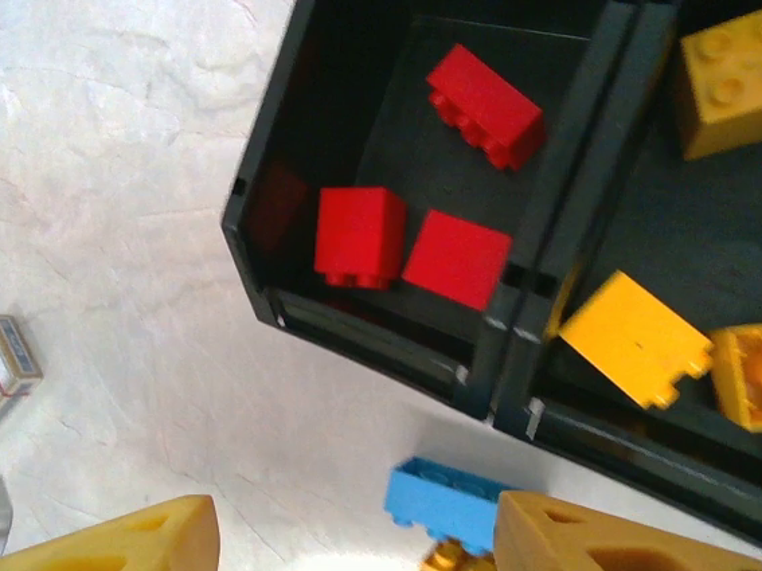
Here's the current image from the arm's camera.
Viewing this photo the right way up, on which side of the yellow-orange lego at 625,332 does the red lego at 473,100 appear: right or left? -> Left.
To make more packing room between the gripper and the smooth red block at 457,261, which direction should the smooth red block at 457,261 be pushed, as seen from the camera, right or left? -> Right.
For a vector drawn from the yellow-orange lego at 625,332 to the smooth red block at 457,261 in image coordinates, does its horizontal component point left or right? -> Left.
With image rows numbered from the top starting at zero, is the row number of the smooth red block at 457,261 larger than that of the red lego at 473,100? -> Yes.
